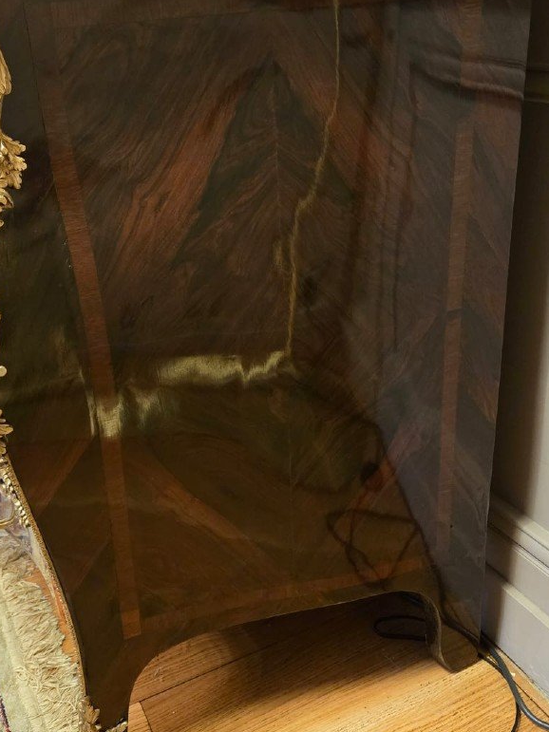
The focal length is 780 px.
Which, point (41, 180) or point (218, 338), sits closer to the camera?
point (41, 180)

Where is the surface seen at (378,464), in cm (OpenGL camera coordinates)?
(9, -9, -71)

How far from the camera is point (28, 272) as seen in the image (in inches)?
20.2

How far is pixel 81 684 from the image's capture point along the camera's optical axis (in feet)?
2.30

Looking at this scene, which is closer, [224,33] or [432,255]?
[224,33]

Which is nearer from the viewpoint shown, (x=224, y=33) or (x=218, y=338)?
(x=224, y=33)

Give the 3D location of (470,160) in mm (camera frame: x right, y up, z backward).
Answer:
(151, 159, -605)

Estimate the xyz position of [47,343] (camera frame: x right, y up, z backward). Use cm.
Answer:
(-16, 2, -54)

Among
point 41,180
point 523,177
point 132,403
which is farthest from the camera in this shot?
point 523,177

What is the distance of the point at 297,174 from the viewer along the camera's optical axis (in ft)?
1.82

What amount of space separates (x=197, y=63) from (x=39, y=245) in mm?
159

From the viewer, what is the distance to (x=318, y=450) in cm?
67

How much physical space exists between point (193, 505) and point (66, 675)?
1.05 ft

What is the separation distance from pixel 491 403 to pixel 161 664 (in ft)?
1.50

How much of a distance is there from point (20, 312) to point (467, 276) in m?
0.36

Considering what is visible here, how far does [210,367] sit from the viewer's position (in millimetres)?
604

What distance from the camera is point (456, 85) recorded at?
57cm

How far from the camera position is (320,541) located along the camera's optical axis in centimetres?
72

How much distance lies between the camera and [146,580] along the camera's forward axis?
681 millimetres

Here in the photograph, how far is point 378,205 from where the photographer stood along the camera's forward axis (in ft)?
1.94

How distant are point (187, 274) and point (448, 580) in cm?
43

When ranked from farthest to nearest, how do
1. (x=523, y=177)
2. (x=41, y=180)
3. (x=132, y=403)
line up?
(x=523, y=177) > (x=132, y=403) > (x=41, y=180)

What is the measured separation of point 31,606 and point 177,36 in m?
0.71
